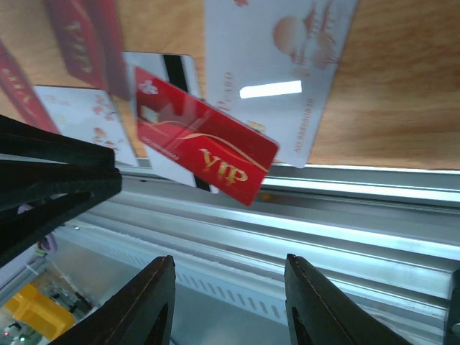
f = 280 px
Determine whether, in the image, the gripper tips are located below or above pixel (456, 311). above
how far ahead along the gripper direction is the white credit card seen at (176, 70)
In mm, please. 70
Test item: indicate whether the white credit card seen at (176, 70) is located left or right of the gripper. left
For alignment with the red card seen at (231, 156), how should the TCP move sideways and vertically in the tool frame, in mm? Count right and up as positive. (0, 13)
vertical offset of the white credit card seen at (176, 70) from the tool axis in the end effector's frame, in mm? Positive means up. 57
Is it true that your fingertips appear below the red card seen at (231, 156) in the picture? yes
